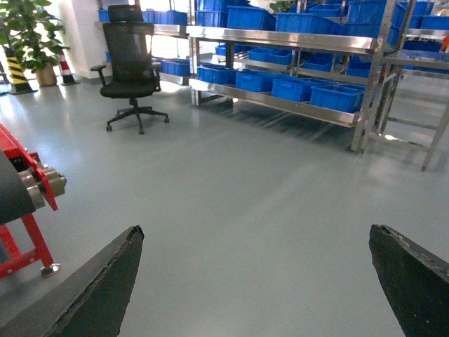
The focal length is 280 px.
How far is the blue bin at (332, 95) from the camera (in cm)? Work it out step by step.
Real size: about 41.5 cm
Opposite edges: (311, 93), (362, 100)
Size in the image = sqrt((362 - 311)^2 + (100 - 93)^2) = 51 px
Distance from the camera = focal length * real size / size in the image = 280 * 41.5 / 51 = 227.8 cm
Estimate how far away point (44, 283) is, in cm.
126.5
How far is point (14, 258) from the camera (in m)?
1.201
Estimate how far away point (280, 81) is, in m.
2.581
